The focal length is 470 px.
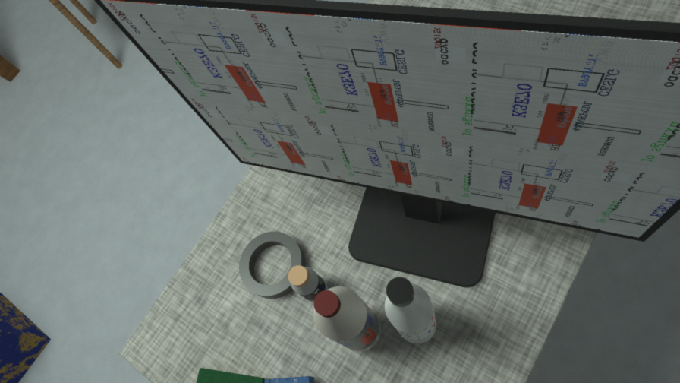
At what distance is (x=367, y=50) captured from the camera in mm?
400

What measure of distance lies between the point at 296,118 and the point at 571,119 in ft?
0.96

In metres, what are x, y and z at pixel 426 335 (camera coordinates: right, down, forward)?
(0.121, 0.202, 0.663)

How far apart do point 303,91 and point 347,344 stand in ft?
1.16

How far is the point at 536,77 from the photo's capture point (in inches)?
14.50

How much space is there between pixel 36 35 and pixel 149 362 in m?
2.32

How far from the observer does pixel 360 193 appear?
2.746 feet

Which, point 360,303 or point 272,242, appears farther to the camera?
point 272,242

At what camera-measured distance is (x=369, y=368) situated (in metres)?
0.71

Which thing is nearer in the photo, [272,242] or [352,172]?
[352,172]

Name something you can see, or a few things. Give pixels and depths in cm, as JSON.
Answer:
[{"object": "bottle", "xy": [306, 282], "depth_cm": 69.8}, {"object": "monitor", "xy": [434, 114], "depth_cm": 45.9}]

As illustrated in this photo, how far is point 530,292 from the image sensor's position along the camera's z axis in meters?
0.71

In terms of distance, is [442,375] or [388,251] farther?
[388,251]

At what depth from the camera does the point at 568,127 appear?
16.27 inches

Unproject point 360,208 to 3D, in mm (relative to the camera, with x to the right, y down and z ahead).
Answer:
(36, 29, 814)

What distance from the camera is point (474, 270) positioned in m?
0.73

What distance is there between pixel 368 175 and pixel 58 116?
2.02 m

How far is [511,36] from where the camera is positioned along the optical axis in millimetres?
336
